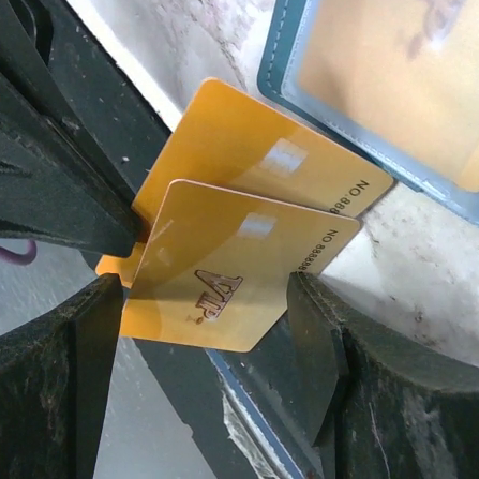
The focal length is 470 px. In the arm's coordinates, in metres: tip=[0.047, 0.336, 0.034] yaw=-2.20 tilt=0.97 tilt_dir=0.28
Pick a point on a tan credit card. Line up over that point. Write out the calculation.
Tan credit card: at (235, 238)
Where the gripper would land: (206, 282)
Error right in the image: about 0.016 m
Error up in the image: about 0.020 m
Image right, in the arm's axes = (cos(yaw), sin(yaw)) = (cos(-2.20), sin(-2.20)) = (-0.589, -0.808)
Image up, in the arm's axes = (-sin(yaw), cos(yaw)) = (0.808, -0.589)
Move = error right * image right + error up * image up = 0.016 * (-0.589, -0.808) + 0.020 * (0.808, -0.589) = (0.007, -0.025) m
Goal = tip + move = (0.047, 0.336) + (0.007, -0.025) = (0.054, 0.311) m
Distance to move = sqrt(0.007^2 + (-0.025)^2) = 0.026 m
Lined up already (within 0.02 m)? 0.026 >= 0.02, so no
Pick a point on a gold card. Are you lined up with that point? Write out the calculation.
Gold card: at (443, 45)
Where the gripper would land: (206, 282)
Error right in the image: about 0.060 m
Error up in the image: about 0.070 m
Image right, in the arm's axes = (cos(yaw), sin(yaw)) = (cos(-2.20), sin(-2.20)) = (-0.589, -0.808)
Image up, in the arm's axes = (-sin(yaw), cos(yaw)) = (0.808, -0.589)
Move = error right * image right + error up * image up = 0.060 * (-0.589, -0.808) + 0.070 * (0.808, -0.589) = (0.021, -0.090) m
Goal = tip + move = (0.047, 0.336) + (0.021, -0.090) = (0.068, 0.246) m
Distance to move = sqrt(0.021^2 + (-0.090)^2) = 0.092 m
Lined up (within 0.02 m)? 0.092 >= 0.02, so no
